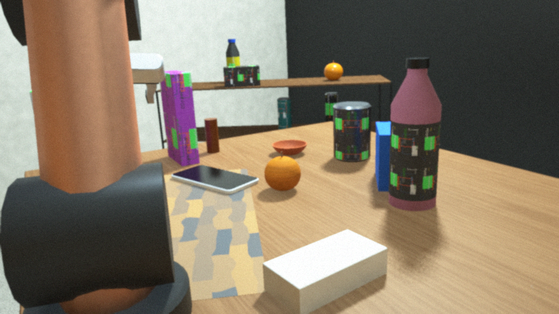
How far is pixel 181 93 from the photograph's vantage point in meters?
0.84

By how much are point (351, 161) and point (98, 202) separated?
586 mm

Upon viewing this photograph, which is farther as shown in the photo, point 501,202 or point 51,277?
point 501,202

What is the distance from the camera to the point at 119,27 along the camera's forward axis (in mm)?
374

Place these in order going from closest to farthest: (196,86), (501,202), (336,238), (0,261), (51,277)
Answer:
(51,277) → (336,238) → (501,202) → (196,86) → (0,261)

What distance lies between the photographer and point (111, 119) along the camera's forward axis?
13.87 inches

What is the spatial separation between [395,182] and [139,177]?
0.38 m

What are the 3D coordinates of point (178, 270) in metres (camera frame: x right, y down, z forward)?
(-0.097, 0.109, 0.415)

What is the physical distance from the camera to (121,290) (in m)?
0.35

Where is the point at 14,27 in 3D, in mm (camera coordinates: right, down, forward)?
(-251, -122, 410)

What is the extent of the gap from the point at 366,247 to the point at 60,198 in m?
0.29

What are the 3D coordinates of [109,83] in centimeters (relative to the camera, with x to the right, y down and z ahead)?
(-13.9, -6.0, 35.5)

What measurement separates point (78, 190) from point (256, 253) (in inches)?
9.29

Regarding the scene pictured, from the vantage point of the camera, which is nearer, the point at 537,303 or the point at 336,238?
the point at 537,303

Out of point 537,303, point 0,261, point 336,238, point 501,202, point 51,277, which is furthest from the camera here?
point 0,261

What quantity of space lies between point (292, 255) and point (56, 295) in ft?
0.70

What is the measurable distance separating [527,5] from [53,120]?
8.799 feet

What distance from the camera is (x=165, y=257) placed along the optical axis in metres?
0.34

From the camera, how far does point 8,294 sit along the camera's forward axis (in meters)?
1.73

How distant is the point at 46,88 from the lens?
343 millimetres

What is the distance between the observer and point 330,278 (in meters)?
0.41

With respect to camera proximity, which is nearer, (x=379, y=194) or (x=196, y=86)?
(x=379, y=194)

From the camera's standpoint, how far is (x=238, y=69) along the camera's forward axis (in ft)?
5.15
